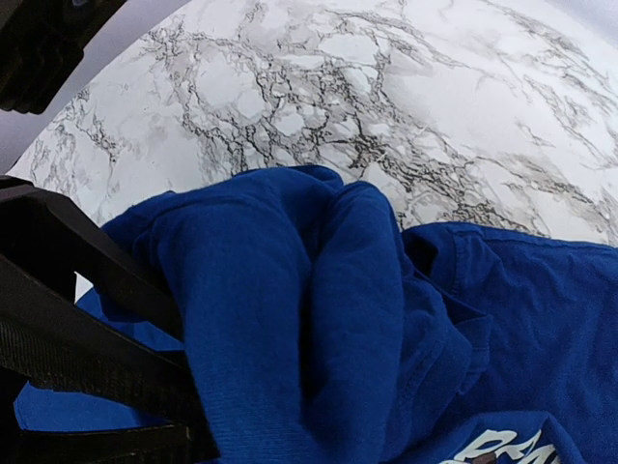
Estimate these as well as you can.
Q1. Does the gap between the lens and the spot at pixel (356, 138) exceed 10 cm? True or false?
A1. True

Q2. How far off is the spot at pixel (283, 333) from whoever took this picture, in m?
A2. 0.07 m or so.

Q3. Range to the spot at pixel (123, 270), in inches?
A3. Close to 3 in.

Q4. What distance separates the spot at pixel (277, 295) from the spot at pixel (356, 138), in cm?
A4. Looks like 19 cm.

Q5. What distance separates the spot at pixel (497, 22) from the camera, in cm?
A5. Maybe 25 cm.

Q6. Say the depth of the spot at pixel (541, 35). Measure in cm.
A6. I'd estimate 23 cm.

